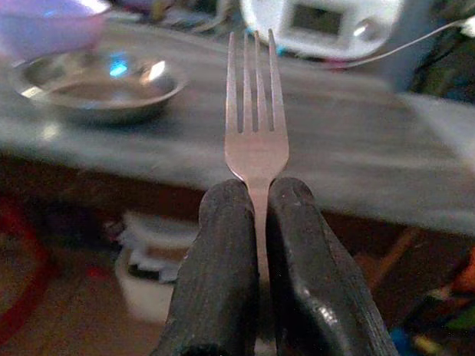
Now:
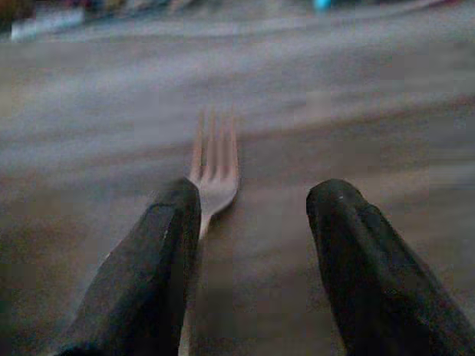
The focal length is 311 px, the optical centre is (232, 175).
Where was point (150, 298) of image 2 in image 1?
on the gripper
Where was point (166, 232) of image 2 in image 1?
on the gripper
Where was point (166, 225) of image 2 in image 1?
on the gripper
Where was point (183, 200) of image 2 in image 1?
on the gripper
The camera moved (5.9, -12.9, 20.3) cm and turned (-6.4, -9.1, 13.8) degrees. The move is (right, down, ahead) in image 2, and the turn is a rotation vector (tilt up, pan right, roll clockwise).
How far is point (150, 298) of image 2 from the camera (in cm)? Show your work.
Match in image 1: it moves with the camera, so can't triangulate
Estimated depth ≈ 5.8 cm
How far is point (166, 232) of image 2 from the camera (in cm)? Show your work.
Match in image 1: it moves with the camera, so can't triangulate
Estimated depth ≈ 6.8 cm
